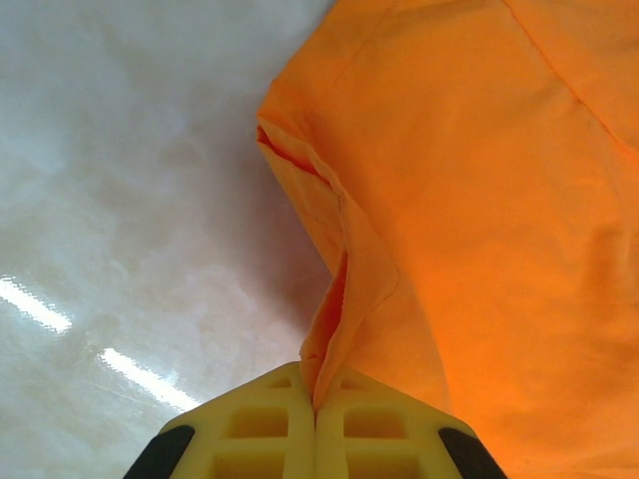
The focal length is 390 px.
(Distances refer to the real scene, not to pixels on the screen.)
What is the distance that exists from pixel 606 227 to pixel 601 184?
0.023 metres

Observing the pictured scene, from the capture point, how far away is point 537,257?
197 mm

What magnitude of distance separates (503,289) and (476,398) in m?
0.057

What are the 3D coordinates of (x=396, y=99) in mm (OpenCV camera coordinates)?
(36, -61, 166)

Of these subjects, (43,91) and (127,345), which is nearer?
(43,91)

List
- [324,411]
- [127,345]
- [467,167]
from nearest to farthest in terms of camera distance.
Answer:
1. [324,411]
2. [127,345]
3. [467,167]

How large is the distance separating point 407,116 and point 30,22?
0.140 meters

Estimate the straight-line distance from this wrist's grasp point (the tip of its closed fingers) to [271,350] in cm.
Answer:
7.8

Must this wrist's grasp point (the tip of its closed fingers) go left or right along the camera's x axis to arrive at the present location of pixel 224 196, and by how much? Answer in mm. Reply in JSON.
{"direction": "left", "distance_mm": 35}

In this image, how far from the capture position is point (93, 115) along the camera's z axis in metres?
0.135

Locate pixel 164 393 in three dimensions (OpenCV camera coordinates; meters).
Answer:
(-0.060, 0.061, 0.158)

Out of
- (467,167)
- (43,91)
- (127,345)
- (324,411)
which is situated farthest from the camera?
(467,167)

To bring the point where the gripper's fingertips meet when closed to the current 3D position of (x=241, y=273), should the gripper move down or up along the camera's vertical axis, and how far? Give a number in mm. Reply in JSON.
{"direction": "up", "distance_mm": 22}

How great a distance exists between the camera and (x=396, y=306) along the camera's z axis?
0.173 meters

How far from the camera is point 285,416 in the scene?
2.79 inches

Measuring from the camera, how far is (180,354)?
158mm

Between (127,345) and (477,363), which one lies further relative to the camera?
(477,363)

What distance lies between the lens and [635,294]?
0.207 metres

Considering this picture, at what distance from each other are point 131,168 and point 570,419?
0.251 metres

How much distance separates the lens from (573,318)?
208 millimetres

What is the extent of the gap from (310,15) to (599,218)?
17.4cm

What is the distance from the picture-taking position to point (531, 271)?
0.198 metres

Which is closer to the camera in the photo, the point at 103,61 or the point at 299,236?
the point at 103,61

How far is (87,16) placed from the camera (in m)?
0.130

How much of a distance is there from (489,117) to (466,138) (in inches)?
0.61

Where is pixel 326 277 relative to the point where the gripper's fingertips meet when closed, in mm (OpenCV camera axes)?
(5, -19, 77)

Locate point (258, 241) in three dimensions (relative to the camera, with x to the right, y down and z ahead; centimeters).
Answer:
(-2.2, 0.0, 16.0)
